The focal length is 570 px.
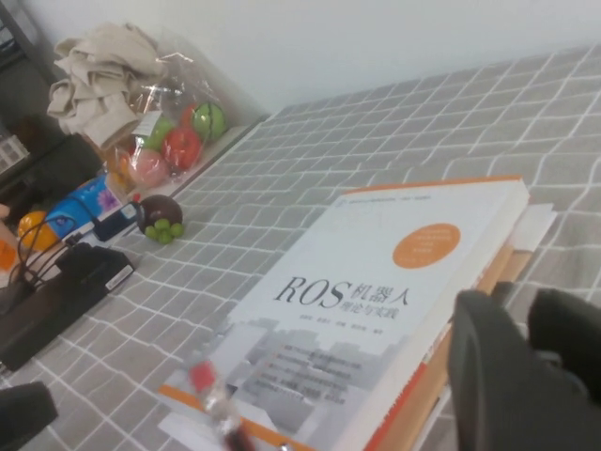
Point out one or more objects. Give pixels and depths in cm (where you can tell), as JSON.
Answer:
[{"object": "red pen", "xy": [214, 399]}, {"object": "black case", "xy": [56, 301], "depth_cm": 73.5}]

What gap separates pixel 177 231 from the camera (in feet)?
2.597

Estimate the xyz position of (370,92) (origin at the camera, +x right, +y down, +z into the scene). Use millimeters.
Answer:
(123, -221, 902)

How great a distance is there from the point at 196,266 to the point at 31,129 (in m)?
1.635

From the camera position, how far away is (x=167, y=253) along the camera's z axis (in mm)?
771

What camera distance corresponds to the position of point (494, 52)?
73.5 cm

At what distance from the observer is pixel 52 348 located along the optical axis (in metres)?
0.702

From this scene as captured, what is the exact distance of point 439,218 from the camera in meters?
0.430

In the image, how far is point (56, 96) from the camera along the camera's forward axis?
1.214 m

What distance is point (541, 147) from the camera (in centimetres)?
52.3

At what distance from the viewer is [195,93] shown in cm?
123.3

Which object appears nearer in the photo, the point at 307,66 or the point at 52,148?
the point at 307,66

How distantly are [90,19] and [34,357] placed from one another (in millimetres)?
968

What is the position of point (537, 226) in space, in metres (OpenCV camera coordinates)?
(0.184, -0.004, 0.429)

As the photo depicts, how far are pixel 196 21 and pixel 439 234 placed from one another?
0.856m

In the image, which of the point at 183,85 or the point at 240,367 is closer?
the point at 240,367

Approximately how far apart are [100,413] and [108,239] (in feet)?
1.714

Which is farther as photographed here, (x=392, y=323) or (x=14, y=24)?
(x=14, y=24)
